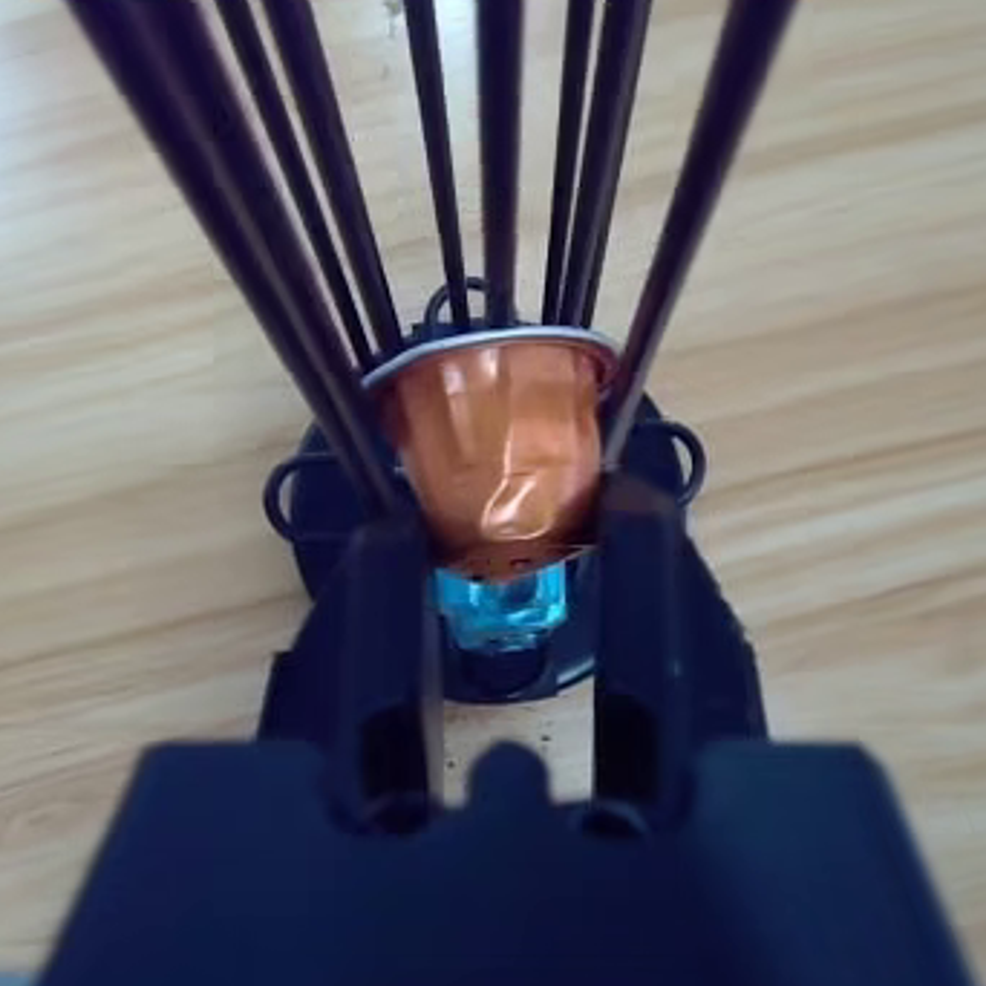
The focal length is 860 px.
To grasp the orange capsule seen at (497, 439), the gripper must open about 0.026 metres.
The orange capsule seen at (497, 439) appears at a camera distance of 0.103 metres.
